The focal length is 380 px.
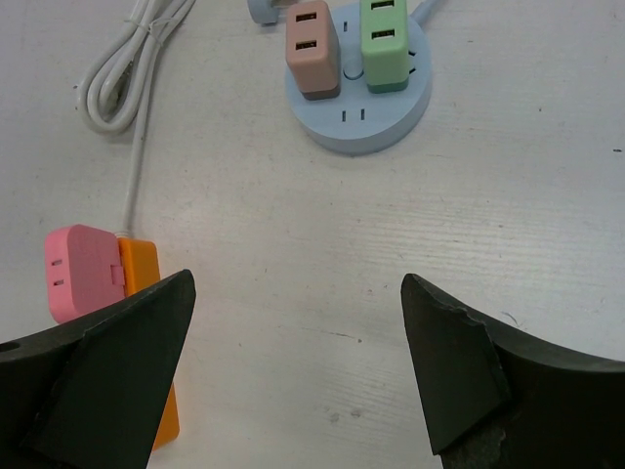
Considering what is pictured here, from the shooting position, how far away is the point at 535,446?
0.215ft

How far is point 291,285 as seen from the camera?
0.281 metres

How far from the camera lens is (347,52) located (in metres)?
0.260

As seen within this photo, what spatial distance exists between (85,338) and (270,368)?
209mm

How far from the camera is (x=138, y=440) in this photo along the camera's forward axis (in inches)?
4.08

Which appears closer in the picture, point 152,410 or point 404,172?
point 152,410

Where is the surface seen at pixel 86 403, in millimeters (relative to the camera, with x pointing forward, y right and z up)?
(80, -48, -34)

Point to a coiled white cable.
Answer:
(122, 73)

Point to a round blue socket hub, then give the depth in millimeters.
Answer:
(360,88), 254 millimeters

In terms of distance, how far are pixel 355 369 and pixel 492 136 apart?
183mm

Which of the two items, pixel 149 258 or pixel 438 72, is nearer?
pixel 438 72

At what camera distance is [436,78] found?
271 mm

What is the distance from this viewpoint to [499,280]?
0.243 m

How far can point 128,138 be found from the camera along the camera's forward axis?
1.119ft

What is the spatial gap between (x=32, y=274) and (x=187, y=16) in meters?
0.276

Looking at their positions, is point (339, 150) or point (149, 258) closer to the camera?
point (339, 150)

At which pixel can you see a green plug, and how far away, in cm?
[383,44], 20.7 cm

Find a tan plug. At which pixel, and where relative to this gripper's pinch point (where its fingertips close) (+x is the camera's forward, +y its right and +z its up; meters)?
[312, 50], offset (0.068, 0.006, 0.125)

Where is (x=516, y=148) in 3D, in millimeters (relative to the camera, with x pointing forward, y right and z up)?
(251, 134, 61)

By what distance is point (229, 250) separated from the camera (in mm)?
299

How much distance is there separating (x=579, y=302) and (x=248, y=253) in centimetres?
22.3
